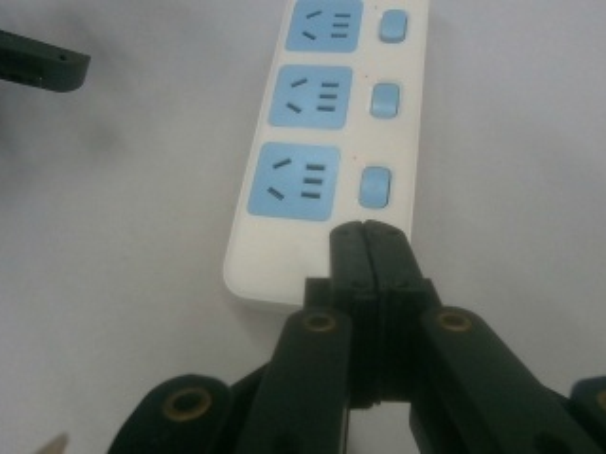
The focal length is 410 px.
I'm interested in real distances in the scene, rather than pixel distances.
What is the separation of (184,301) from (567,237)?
17.2cm

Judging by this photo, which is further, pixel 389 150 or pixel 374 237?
pixel 389 150

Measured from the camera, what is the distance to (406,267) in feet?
0.294

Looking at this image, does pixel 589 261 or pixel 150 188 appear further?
pixel 150 188

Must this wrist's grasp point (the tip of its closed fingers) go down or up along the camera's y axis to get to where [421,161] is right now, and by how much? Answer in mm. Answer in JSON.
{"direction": "up", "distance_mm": 38}

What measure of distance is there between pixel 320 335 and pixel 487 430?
0.097ft

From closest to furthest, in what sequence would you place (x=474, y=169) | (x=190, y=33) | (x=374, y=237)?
(x=374, y=237) → (x=474, y=169) → (x=190, y=33)

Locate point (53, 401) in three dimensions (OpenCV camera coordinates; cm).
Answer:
(-10.6, 7.5, 18.1)

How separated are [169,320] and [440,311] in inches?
5.61

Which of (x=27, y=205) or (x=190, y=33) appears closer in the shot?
(x=27, y=205)

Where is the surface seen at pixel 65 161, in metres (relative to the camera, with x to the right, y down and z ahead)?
(-0.127, -0.035, 0.228)

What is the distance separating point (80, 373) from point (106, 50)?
0.187 meters

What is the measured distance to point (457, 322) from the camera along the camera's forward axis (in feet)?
0.236

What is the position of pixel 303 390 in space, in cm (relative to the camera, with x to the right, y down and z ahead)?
(0.0, 2.3, 5.7)

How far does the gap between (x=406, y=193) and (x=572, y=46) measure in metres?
0.138

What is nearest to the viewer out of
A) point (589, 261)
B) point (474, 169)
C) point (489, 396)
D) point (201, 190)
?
point (489, 396)

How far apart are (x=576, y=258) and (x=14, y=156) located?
11.32 inches

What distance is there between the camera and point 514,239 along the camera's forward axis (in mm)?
176

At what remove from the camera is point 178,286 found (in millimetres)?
192

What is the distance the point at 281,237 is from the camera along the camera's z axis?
162mm

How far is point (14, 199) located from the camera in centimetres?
22.3

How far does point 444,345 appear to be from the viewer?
0.065 metres

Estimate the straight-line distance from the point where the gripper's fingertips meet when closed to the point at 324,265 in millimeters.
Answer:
45

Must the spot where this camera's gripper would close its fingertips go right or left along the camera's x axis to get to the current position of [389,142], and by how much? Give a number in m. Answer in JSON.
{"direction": "right", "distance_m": 0.021}

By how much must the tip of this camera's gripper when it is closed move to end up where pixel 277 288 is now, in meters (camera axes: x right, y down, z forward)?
(-0.025, 0.017, 0.043)

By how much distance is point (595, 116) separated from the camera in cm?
19.1

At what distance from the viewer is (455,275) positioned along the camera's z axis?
174 millimetres
